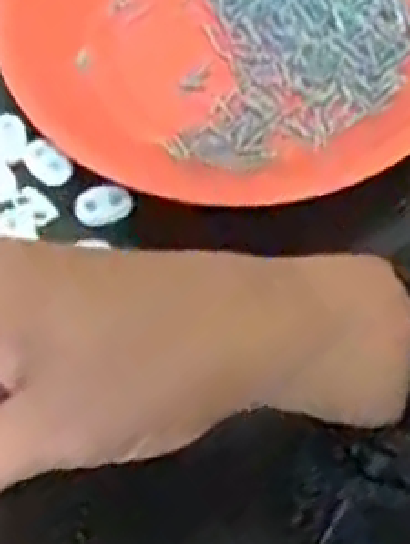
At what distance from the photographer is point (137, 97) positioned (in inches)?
17.29

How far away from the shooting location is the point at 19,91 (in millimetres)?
418

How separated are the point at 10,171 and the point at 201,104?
0.083m

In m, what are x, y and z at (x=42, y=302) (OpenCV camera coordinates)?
(-0.045, 0.009, 0.286)

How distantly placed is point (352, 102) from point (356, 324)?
0.159 m

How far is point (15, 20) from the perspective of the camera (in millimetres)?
434

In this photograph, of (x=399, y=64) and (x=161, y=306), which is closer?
(x=161, y=306)

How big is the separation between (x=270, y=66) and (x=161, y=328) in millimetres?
182

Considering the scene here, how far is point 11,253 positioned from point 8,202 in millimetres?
138

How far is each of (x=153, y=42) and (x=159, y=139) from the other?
0.050 meters

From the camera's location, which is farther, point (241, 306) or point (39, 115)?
point (39, 115)

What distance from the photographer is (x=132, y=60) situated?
448 mm

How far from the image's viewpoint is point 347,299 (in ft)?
0.990

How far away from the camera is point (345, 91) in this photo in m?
0.438

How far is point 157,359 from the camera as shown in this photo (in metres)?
0.299

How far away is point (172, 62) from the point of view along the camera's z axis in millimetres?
448

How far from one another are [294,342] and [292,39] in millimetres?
189

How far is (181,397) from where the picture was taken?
0.298m

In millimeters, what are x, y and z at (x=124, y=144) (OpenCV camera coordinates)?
(-32, -50, 420)

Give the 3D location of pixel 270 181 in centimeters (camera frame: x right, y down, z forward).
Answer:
(2.5, -3.4, 40.7)

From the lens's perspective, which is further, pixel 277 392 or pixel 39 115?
pixel 39 115
